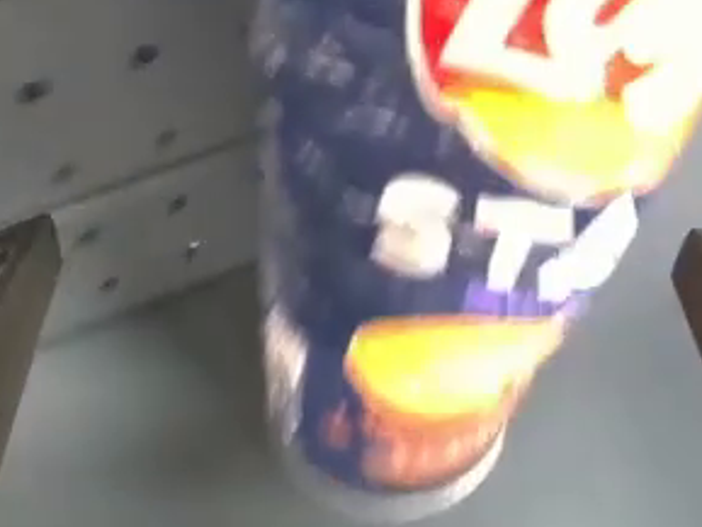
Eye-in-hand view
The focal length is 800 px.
Find the depth of the spot at (236, 210). Roughly is fine. Tell me briefly. Roughly 22 centimetres.
Say which is more distant from the camera: the spot at (606, 367) or the spot at (224, 69). Tell me briefly. the spot at (606, 367)
Next, the distance between the spot at (224, 69) and the spot at (248, 321). Roughly is fine. Tell me briefly. roughly 8 centimetres
Of the two, the spot at (171, 81) and the spot at (171, 377), which one is farther back? Tell me briefly. The spot at (171, 377) lies farther out.
Give the depth of the spot at (248, 321) relative to the camera. Roughly is fine. Tell me briefly. The camera is 23 centimetres from the spot at (248, 321).
What is the distance between the camera and the spot at (37, 176)? Roughly is fine. Tell me briefly. The camera is 18 centimetres from the spot at (37, 176).
Find the real distance, not the image one, between the spot at (171, 81) and the spot at (171, 377). Roughly is fine. Tell me briefly. My estimate is 9 centimetres.
